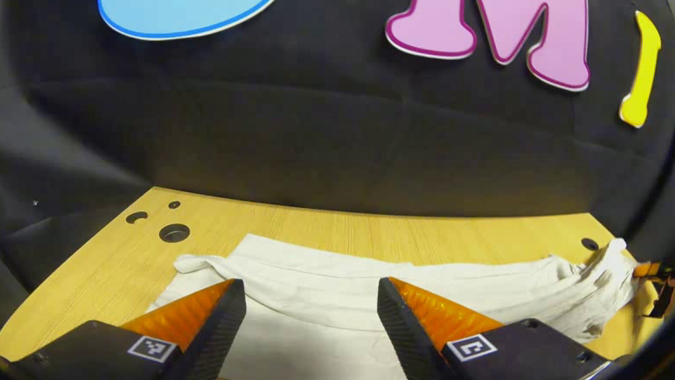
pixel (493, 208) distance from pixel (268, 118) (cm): 42.9
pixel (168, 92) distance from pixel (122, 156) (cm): 21.9
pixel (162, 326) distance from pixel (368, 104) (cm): 32.6
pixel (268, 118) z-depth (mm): 349
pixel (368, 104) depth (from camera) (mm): 329
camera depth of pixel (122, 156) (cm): 41.3
